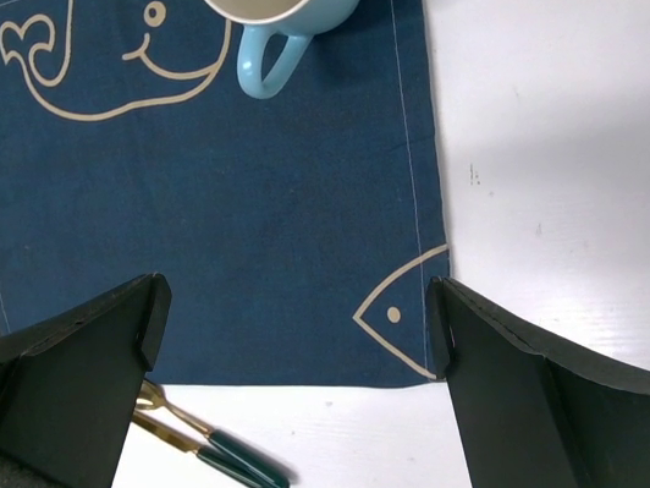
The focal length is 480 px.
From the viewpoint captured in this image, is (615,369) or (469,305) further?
(469,305)

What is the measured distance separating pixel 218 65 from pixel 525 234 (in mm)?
246

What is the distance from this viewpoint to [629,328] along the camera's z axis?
31.0 cm

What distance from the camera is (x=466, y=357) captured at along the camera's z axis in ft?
0.396

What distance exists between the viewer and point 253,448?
428 mm

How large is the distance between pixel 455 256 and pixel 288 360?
0.158 metres

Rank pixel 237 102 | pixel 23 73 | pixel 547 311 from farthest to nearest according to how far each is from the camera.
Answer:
pixel 23 73 → pixel 237 102 → pixel 547 311

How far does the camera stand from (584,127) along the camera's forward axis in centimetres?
28.8

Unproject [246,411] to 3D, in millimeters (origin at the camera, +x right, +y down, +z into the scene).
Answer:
(-69, 145, 420)

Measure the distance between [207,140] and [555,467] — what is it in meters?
0.334

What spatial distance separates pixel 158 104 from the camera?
36.8cm

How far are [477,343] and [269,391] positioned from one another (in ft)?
1.057

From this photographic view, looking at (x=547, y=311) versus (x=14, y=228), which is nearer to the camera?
(x=547, y=311)

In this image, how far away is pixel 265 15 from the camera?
0.265 m

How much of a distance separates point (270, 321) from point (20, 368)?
308 millimetres

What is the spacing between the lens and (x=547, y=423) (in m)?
0.079

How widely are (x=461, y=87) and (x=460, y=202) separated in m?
0.074

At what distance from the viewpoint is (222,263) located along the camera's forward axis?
38.6 cm

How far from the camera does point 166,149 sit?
1.234 ft

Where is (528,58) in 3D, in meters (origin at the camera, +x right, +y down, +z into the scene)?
(0.123, -0.112, 0.287)

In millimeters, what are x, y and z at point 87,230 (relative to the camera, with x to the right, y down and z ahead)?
(-212, -12, 420)

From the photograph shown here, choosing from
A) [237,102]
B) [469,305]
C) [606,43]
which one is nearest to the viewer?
[469,305]
